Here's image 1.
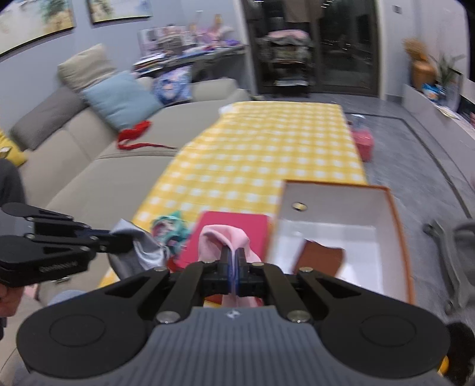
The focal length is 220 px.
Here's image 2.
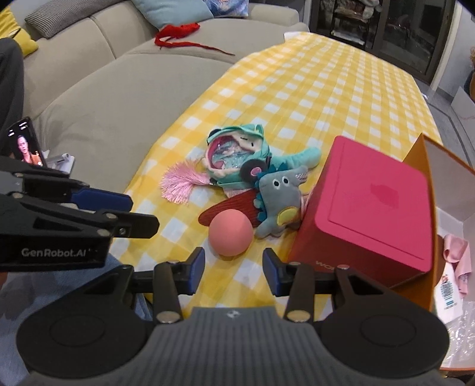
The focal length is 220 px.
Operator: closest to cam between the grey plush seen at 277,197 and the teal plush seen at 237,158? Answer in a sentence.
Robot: From the camera's viewpoint, the closer of the grey plush seen at 277,197 and the teal plush seen at 237,158 is the grey plush.
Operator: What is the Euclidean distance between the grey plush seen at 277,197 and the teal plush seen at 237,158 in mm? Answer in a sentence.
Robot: The estimated distance from the teal plush seen at 237,158 to the grey plush seen at 277,197 is 84 millimeters.
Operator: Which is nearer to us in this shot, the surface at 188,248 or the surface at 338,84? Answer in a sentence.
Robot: In this photo, of the surface at 188,248 and the surface at 338,84, the one closer to the camera is the surface at 188,248.
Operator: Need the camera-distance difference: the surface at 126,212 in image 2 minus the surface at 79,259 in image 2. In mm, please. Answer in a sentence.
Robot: Subtracting the depth of the surface at 79,259 in image 2 from that of the surface at 126,212 in image 2 gives 53 millimeters.
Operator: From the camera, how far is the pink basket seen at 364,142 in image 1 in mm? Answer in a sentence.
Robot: As far as I can tell, the pink basket seen at 364,142 in image 1 is 1174 millimeters from the camera.
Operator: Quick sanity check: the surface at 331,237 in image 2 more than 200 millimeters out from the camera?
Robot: no
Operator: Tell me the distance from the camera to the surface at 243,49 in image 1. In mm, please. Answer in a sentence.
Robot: The photo places the surface at 243,49 in image 1 at a depth of 2209 millimeters.
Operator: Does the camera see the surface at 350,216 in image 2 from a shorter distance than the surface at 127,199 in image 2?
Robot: yes
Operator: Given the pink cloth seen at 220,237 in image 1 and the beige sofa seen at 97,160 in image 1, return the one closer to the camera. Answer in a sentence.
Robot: Of the pink cloth seen at 220,237 in image 1 and the beige sofa seen at 97,160 in image 1, the lower depth value goes to the pink cloth.
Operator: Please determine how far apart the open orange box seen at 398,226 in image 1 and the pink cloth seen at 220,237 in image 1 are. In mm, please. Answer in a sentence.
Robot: The 3D distance between the open orange box seen at 398,226 in image 1 and the pink cloth seen at 220,237 in image 1 comes to 310 millimeters.
